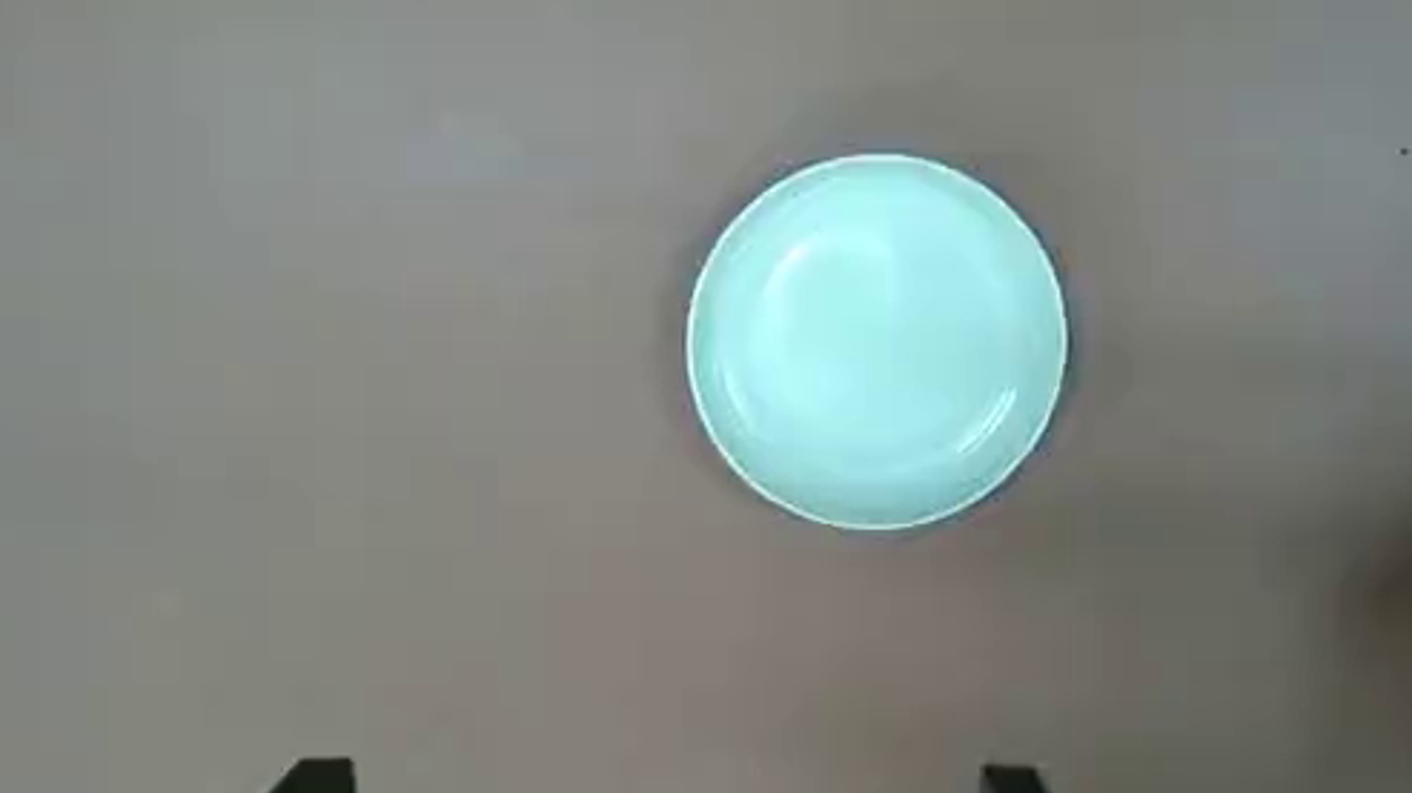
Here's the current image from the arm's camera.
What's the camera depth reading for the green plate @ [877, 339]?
About 23.9 in
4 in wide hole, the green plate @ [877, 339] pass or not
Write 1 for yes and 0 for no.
0
